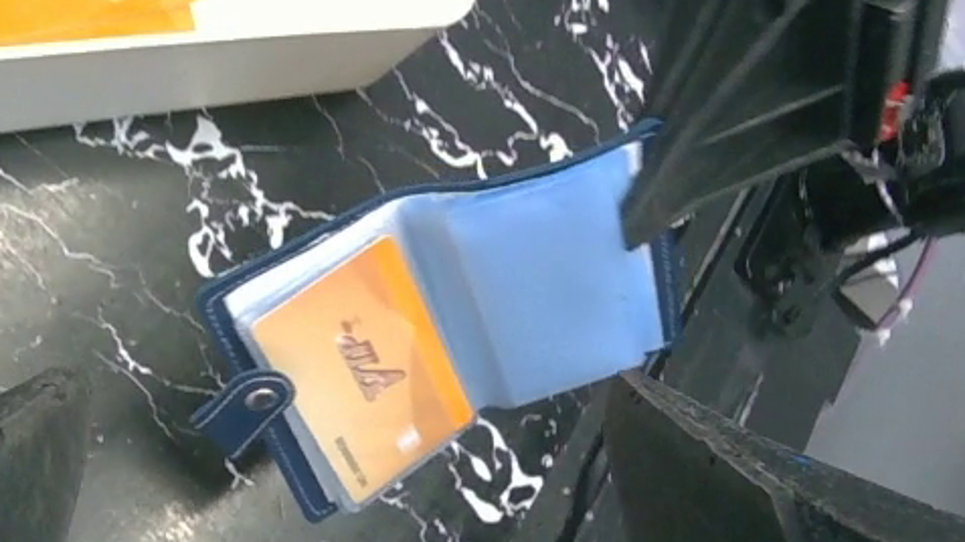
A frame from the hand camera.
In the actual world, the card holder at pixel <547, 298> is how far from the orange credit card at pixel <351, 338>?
around 6.5 centimetres
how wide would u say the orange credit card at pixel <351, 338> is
around 5.2 centimetres
